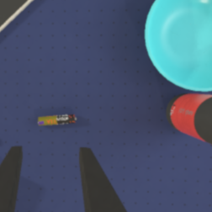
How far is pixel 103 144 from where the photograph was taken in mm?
354

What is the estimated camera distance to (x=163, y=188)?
36.7 cm

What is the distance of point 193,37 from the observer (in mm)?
354

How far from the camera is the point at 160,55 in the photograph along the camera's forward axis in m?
0.343
